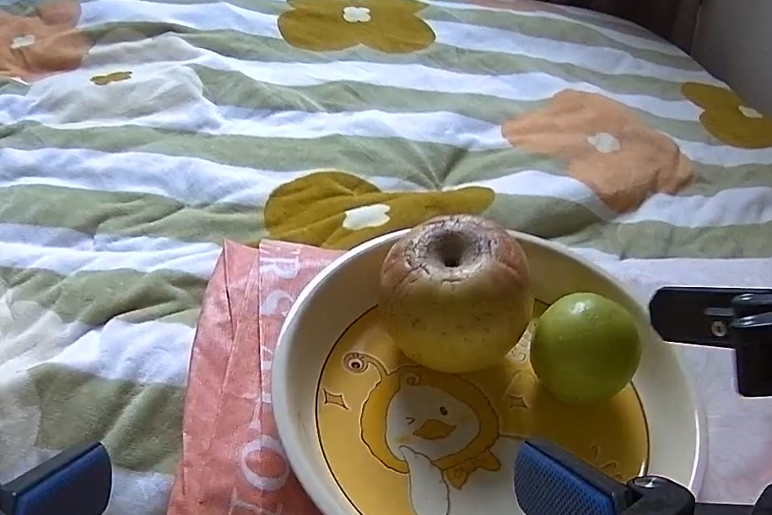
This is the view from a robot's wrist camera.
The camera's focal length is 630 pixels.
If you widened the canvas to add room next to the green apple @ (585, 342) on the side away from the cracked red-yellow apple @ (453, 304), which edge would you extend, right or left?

Right

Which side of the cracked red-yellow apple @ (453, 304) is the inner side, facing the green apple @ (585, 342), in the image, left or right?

Right

